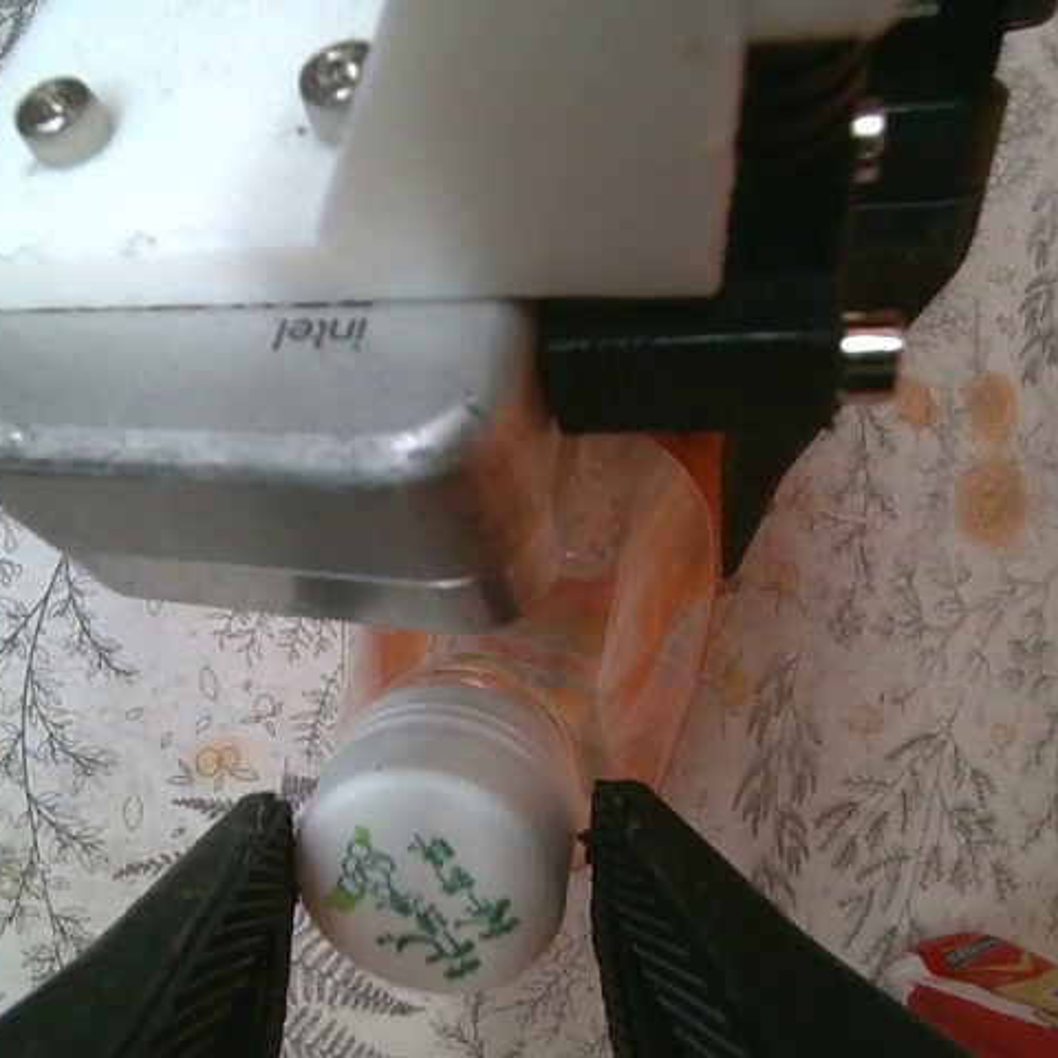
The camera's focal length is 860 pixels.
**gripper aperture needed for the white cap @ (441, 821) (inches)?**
1.1 inches

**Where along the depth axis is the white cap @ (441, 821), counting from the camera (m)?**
0.085 metres

